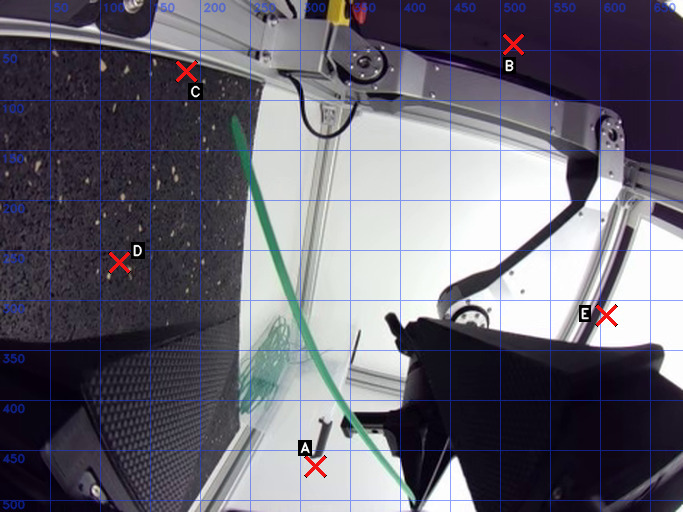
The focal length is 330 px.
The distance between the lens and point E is 0.631 metres.
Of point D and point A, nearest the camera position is point D.
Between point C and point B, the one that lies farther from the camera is point B.
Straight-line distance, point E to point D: 0.955 metres.
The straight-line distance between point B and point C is 2.841 metres.
